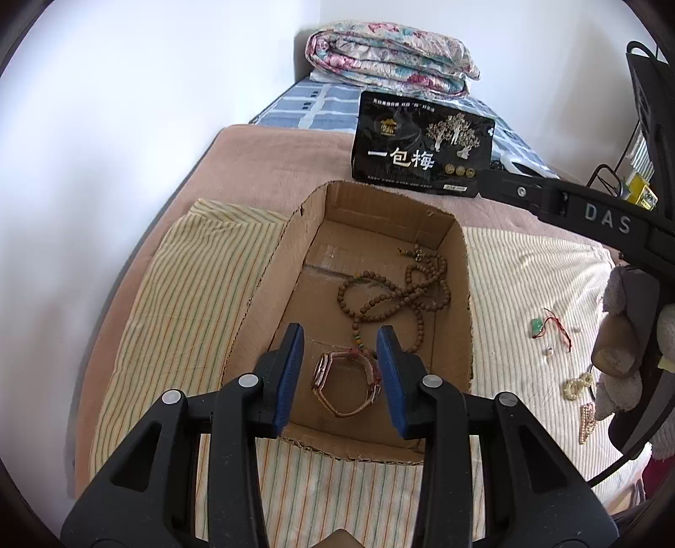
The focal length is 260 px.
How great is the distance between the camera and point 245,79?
501mm

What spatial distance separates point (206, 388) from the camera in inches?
7.88

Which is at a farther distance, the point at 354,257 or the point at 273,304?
the point at 354,257

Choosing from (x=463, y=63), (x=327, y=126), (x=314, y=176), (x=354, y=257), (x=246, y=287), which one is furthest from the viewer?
(x=463, y=63)

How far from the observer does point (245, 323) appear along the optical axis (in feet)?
0.599

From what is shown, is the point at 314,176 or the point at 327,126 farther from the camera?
the point at 327,126

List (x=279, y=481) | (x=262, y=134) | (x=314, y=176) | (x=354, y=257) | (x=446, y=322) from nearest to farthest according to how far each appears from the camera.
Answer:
(x=279, y=481), (x=446, y=322), (x=354, y=257), (x=314, y=176), (x=262, y=134)

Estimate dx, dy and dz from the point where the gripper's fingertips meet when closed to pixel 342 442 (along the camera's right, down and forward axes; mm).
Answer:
(3, 102, 38)

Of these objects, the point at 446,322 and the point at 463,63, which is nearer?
the point at 446,322

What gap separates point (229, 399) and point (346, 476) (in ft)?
0.577

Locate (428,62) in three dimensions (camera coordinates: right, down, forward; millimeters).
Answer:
(375, -843, 785)

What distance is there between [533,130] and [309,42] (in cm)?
158.8

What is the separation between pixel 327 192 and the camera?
30.4 cm

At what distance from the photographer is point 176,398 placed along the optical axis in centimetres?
6.5

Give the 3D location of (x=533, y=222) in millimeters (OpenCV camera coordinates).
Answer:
(391, -87, 410)

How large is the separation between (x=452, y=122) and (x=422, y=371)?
0.399 m

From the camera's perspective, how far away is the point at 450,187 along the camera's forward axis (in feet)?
1.328

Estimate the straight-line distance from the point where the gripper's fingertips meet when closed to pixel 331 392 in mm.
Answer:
105

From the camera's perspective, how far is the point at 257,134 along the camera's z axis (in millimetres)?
482

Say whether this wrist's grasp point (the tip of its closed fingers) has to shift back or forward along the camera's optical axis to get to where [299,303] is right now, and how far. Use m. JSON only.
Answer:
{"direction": "forward", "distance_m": 0.130}

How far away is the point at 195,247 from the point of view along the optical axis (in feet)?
0.970

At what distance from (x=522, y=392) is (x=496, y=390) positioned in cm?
4.1

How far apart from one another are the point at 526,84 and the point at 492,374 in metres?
1.843

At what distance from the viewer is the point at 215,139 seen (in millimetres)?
456

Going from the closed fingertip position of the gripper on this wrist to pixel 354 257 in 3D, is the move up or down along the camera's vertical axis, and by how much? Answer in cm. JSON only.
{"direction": "up", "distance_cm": 4.4}

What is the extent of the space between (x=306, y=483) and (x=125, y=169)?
0.415 m

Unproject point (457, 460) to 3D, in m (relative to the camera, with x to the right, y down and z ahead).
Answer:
(0.028, 0.046, 0.044)
